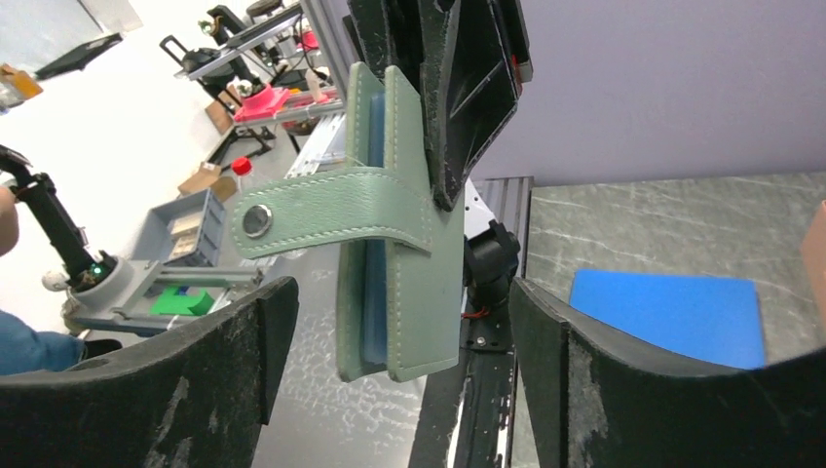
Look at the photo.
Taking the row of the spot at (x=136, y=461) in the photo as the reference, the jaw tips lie above it.
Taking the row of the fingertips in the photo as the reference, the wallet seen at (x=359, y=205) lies above it.
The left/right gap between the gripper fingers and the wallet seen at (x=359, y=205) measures 0.5 in left.
